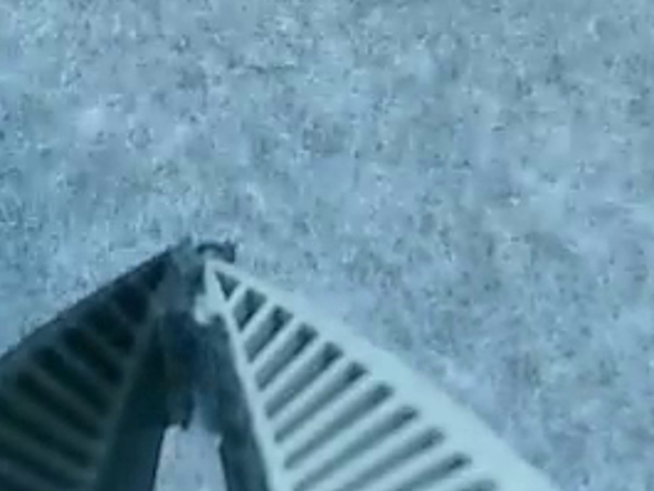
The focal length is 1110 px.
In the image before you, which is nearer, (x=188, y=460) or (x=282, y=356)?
(x=282, y=356)

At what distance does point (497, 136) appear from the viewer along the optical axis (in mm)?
185

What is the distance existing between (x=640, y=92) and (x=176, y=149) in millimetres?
77

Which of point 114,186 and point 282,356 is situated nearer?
point 282,356

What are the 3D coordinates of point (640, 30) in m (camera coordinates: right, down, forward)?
(0.052, -0.036, 0.186)

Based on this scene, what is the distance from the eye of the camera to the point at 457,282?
0.183m

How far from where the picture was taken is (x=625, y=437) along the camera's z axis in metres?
0.181

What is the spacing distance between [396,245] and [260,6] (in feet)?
0.153

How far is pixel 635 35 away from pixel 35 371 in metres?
0.121

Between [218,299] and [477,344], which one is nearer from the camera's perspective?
[218,299]

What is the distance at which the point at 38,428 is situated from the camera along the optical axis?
3.96 inches

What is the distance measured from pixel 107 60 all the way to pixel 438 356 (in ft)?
0.242

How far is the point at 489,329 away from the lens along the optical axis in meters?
0.182

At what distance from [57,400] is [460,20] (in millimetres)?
108

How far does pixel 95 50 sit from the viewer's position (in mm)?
187

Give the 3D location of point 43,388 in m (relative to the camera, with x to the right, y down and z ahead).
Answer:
(-0.027, 0.013, 0.106)

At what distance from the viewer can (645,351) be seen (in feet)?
0.598

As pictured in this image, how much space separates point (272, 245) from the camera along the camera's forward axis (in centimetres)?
18.3

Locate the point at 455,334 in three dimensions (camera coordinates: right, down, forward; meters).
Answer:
(0.020, 0.014, 0.182)

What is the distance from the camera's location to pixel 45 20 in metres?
0.187

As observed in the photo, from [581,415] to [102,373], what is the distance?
9.5 cm
